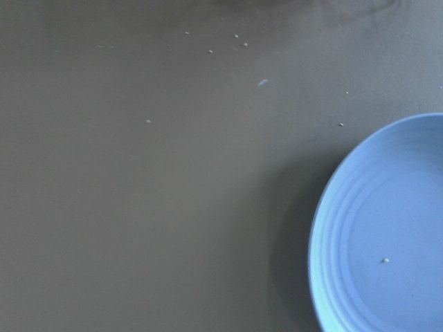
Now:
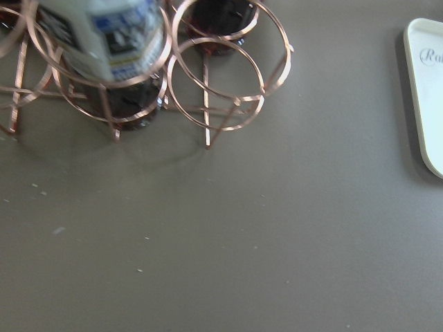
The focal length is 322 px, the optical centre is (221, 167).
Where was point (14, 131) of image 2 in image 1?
out of view
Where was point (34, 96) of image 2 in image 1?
out of view
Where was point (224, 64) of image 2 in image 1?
out of view
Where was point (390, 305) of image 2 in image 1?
out of view
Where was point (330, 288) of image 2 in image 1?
out of view
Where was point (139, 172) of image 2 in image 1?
[335, 24]
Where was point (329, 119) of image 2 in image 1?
out of view
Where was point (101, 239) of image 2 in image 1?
[305, 93]
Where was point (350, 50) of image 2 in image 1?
out of view
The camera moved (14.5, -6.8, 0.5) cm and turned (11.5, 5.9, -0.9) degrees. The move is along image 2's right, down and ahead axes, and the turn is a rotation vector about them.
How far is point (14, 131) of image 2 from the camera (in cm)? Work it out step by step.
In image 1: out of view, so can't triangulate
Depth by eye ≈ 28.0 cm
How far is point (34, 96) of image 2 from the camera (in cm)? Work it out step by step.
In image 1: out of view, so can't triangulate
Depth by eye ≈ 29.0 cm
